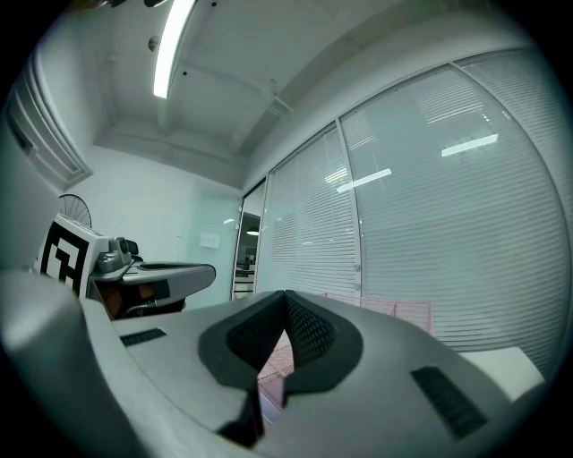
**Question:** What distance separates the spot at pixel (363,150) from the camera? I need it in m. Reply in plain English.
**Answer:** Around 0.74 metres.

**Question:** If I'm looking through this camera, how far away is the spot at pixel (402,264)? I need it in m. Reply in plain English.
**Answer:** Approximately 0.48 metres.

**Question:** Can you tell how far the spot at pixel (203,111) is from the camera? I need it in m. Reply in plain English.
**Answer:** The camera is 1.67 metres from the spot at pixel (203,111).

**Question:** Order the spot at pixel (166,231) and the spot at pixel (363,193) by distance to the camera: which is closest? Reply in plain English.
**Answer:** It looks like the spot at pixel (363,193) is nearer.

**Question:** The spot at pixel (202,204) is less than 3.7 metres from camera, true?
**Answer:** Yes.

